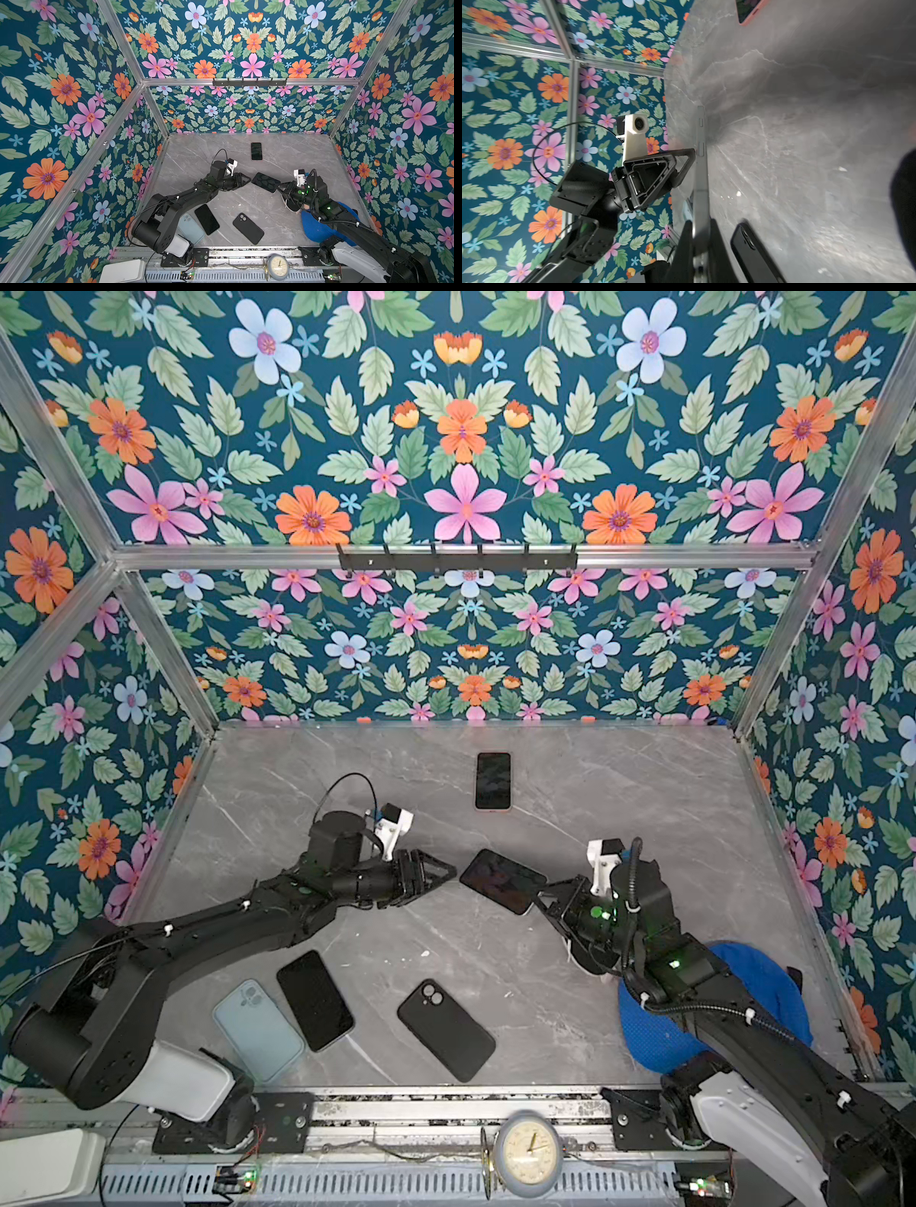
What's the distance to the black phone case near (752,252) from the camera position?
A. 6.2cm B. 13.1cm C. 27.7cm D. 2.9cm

C.

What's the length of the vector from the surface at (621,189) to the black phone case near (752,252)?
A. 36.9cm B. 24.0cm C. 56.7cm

B.

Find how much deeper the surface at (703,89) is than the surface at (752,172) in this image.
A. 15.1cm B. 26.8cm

A.

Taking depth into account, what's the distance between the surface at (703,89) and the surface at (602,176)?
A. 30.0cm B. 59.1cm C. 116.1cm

A.

